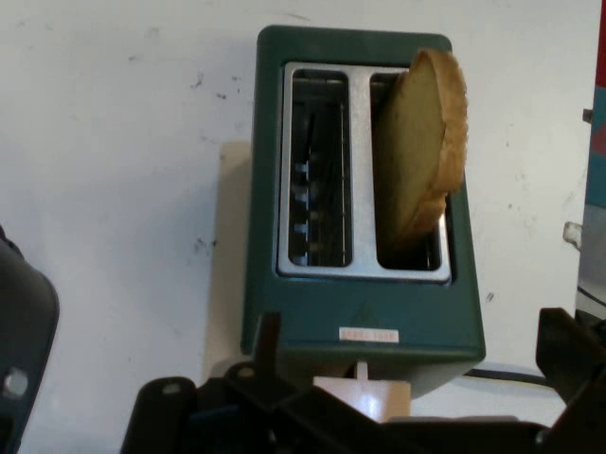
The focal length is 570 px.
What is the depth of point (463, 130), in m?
0.286
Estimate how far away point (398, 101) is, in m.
0.356
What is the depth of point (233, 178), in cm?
49.9
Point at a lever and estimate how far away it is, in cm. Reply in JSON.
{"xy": [365, 395], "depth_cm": 29.1}
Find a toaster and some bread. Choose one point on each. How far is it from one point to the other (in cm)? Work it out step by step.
Toaster: pixel (285, 189), depth ≈ 31.4 cm
Bread: pixel (426, 142), depth ≈ 30.5 cm
Offset across the image ≈ 7.9 cm
Depth offset = 31.4 − 30.5 = 0.9 cm
Total distance = √(offset across the image² + depth offset²) = √(7.9² + 0.9²) = 8.0 cm
